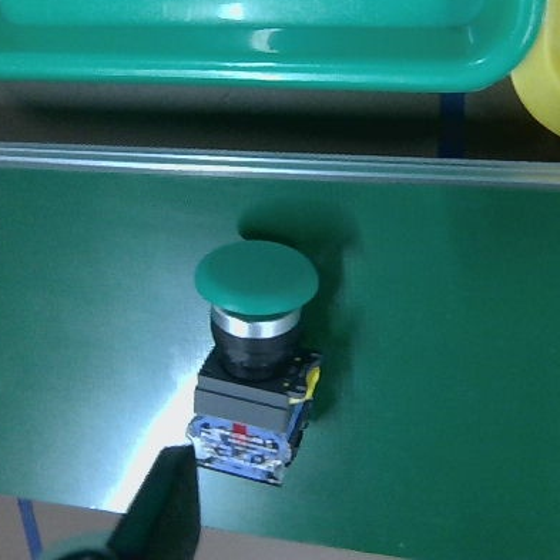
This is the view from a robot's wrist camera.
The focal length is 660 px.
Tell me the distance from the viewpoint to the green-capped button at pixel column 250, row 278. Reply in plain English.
The green-capped button at pixel column 250, row 278 sits 21.4 cm from the camera.

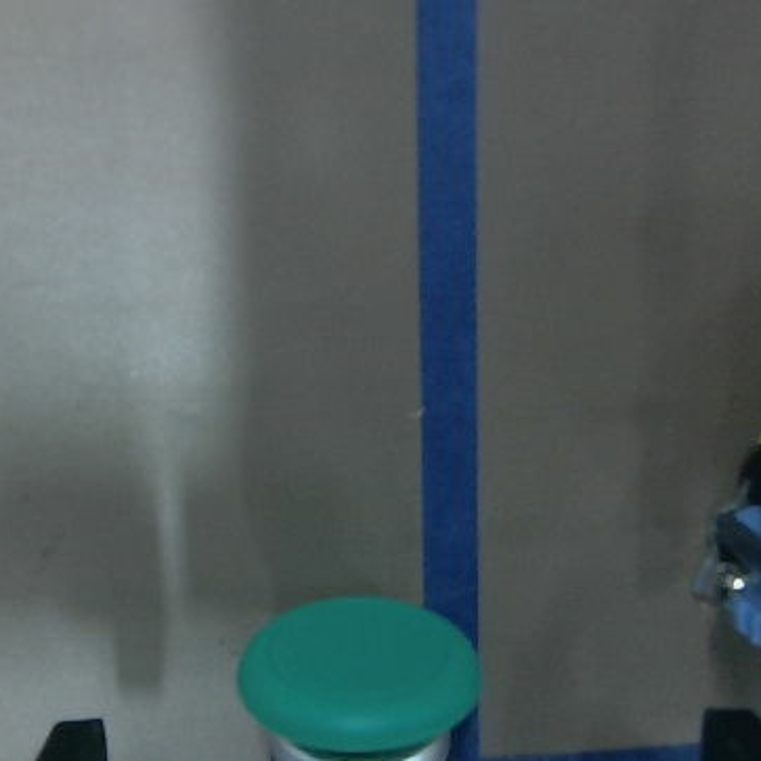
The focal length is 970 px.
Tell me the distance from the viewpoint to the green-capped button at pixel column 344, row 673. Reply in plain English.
The green-capped button at pixel column 344, row 673 sits 14.9 cm from the camera.

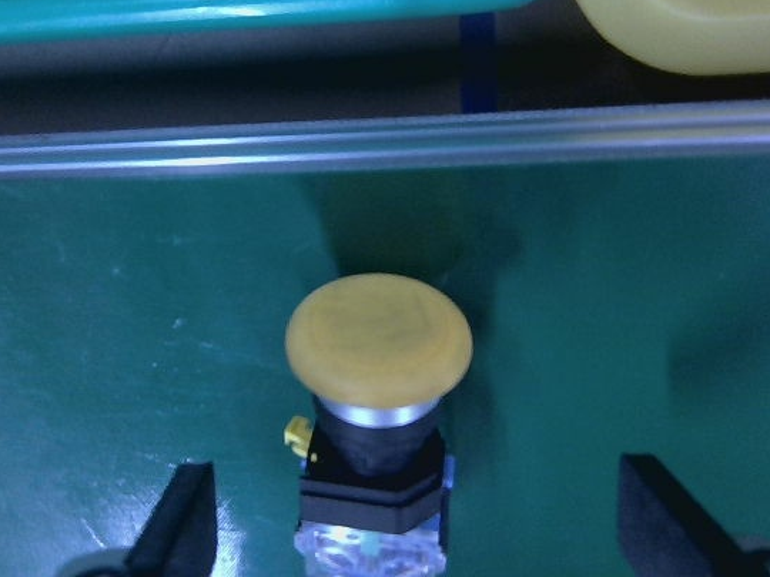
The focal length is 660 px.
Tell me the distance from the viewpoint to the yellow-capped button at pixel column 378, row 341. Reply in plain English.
The yellow-capped button at pixel column 378, row 341 sits 13.3 cm from the camera.

